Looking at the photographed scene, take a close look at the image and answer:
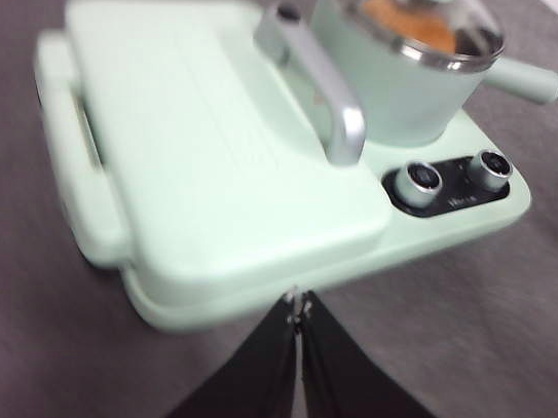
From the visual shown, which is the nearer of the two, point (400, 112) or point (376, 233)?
point (376, 233)

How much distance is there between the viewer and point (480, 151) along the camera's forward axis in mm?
394

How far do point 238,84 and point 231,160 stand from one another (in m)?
0.080

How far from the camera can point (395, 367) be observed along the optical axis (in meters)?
0.331

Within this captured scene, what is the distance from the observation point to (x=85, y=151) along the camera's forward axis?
28.9cm

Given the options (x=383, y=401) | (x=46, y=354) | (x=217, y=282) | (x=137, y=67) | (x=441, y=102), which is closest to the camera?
(x=383, y=401)

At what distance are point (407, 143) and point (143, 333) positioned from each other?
25.6 centimetres

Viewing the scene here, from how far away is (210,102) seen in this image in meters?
0.324

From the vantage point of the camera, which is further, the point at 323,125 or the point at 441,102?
the point at 441,102

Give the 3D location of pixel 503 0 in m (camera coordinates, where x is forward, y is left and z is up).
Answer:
(0.852, -0.420, 0.391)

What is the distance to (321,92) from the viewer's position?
0.305m

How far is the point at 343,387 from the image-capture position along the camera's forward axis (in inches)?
3.04

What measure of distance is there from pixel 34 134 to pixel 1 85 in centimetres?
6.4

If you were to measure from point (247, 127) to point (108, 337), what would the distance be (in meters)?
0.159

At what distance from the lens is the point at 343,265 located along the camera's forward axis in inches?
11.97

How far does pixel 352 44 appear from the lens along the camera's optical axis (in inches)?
13.59

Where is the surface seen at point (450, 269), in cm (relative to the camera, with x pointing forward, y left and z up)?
(40.2, -14.9, -5.3)
